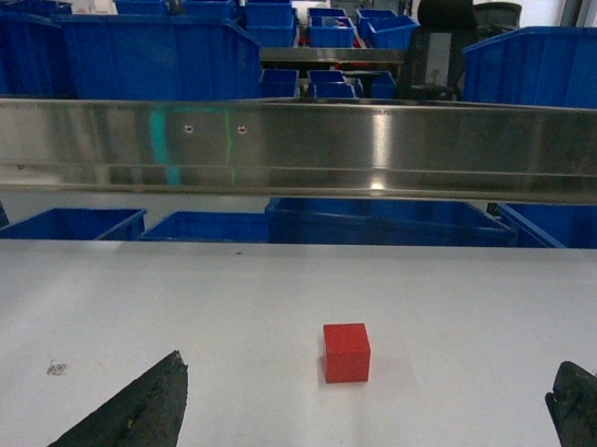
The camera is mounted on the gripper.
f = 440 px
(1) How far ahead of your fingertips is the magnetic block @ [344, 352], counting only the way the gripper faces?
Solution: Close to 19.4 centimetres.
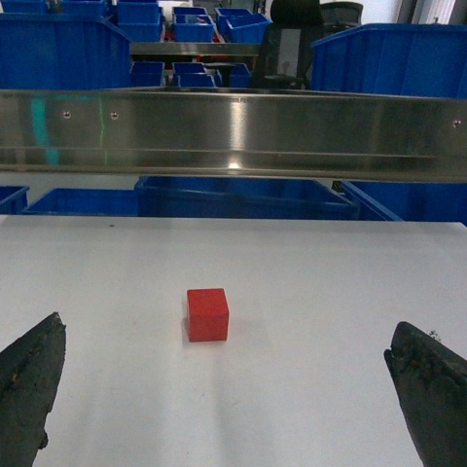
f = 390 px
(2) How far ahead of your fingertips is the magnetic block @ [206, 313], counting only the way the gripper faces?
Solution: Close to 19.3 centimetres.
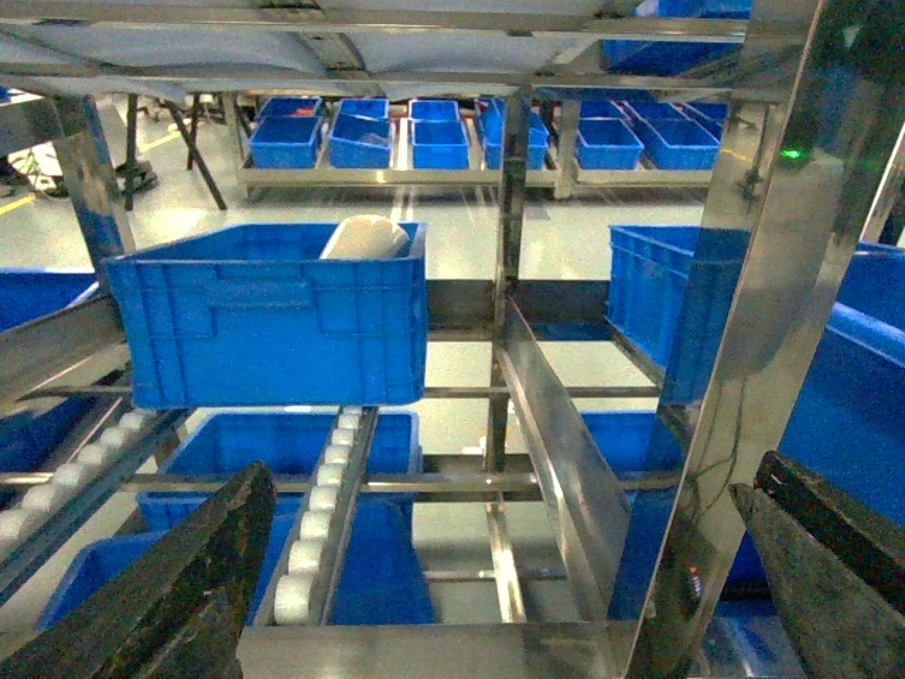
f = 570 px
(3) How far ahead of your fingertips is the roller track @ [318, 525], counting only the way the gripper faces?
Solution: Close to 24.1 centimetres.
